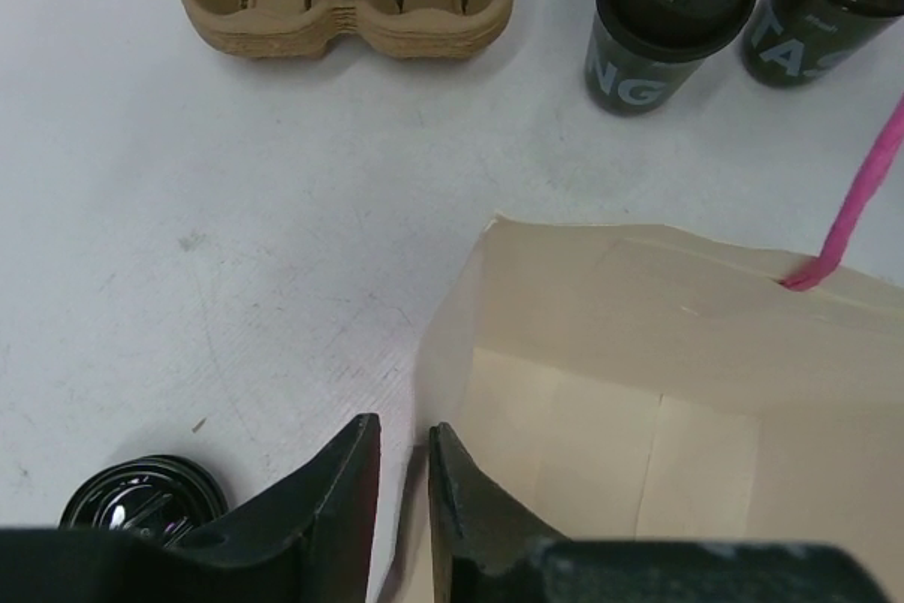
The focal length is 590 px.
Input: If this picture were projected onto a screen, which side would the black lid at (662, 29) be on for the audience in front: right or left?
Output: Right.
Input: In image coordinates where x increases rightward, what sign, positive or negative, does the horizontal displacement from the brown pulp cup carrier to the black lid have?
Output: Positive.
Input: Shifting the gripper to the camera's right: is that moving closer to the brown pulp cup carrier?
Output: No.
